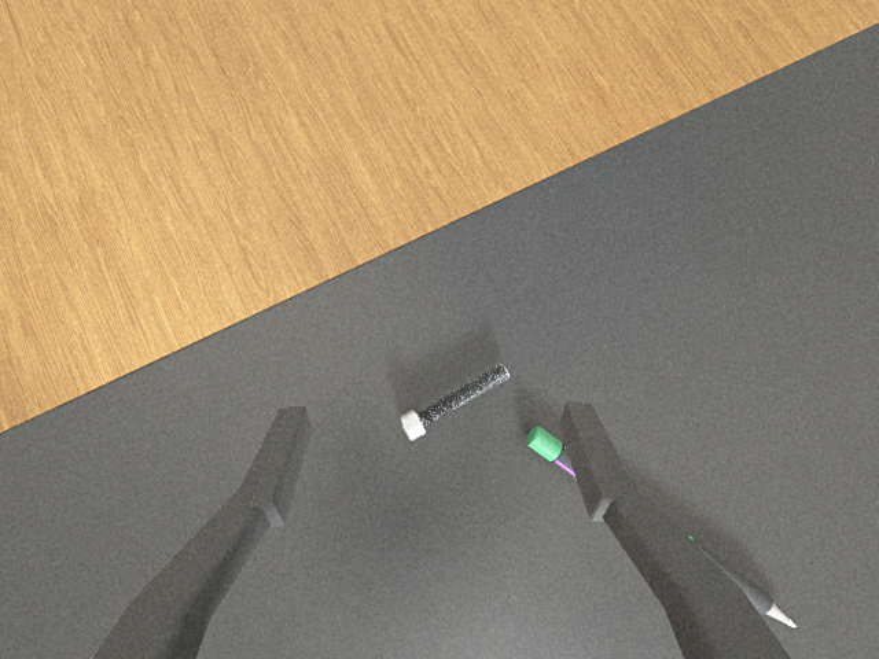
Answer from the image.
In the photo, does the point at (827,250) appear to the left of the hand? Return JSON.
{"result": false}
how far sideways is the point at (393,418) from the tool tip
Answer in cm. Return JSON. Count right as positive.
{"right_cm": -2.0}
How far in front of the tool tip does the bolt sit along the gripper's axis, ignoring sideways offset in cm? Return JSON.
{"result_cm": 3.0}
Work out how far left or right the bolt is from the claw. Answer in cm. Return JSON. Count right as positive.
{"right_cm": 0.7}
